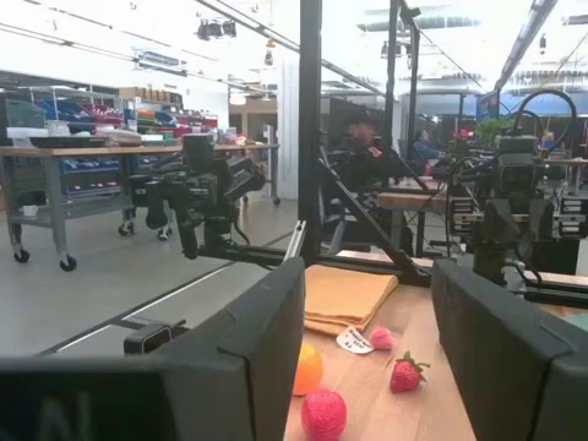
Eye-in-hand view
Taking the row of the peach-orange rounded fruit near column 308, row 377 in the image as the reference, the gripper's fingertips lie above it.
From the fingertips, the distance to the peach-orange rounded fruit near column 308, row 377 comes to 0.35 metres.
